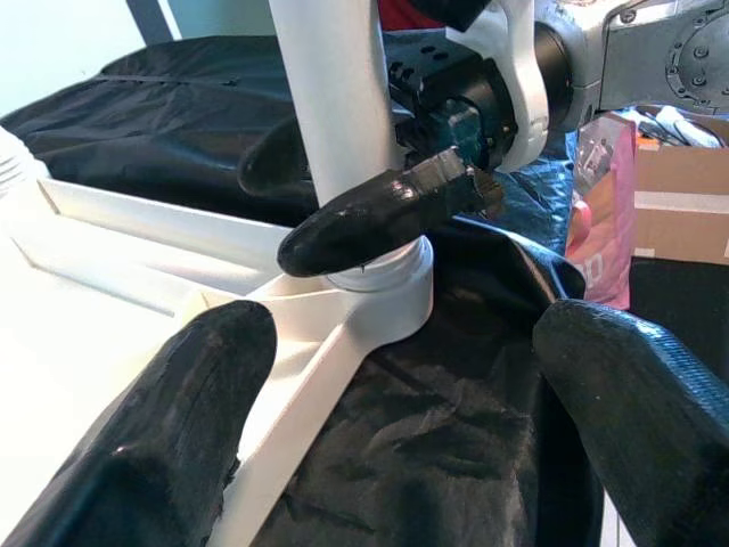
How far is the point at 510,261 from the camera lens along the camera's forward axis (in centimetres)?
21.1

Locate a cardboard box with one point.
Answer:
[684, 204]

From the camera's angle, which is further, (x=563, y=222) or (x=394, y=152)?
(x=563, y=222)

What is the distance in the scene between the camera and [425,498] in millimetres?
164

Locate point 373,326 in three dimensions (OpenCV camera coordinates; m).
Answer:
(0.003, 0.023, 0.204)

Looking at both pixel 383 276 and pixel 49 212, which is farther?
pixel 49 212

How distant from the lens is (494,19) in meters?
0.16

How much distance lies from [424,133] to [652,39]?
3.68 inches

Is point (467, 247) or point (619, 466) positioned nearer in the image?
point (619, 466)

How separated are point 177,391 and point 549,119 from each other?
0.604 ft

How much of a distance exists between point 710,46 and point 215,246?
0.24 metres

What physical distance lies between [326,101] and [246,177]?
0.221 feet

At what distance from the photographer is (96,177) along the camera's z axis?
352mm

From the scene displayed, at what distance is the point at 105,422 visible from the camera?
6.1 centimetres

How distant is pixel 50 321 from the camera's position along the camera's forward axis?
257mm

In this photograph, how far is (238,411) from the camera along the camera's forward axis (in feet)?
0.27

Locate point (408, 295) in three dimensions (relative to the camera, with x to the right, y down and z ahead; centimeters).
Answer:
(1.8, 1.0, 20.0)

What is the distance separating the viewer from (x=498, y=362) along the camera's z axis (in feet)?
0.64

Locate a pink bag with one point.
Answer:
[597,227]
